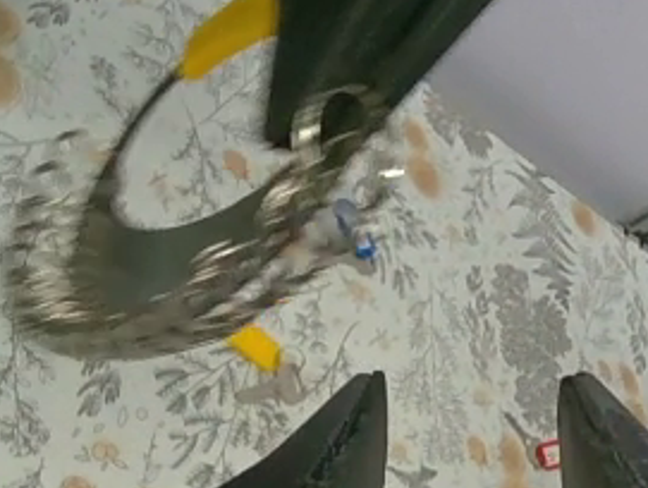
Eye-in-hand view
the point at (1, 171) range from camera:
52.4 cm
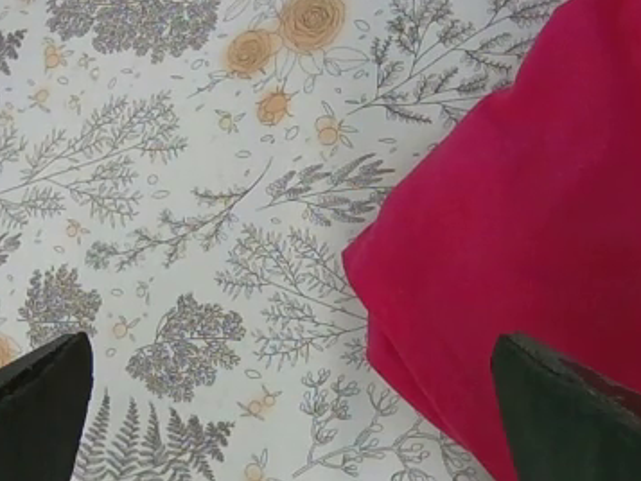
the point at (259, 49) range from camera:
41.0 cm
